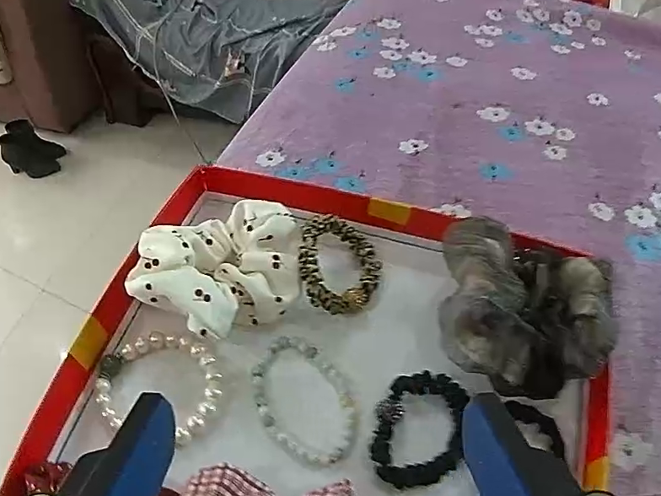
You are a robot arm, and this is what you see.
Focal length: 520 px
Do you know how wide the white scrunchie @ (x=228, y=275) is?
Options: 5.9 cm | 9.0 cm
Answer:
9.0 cm
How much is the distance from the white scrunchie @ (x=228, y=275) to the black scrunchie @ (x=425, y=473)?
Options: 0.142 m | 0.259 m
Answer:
0.142 m
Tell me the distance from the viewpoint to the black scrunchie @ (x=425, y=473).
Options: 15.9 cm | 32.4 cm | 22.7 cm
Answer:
22.7 cm
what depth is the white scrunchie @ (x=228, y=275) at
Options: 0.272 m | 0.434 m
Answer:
0.272 m
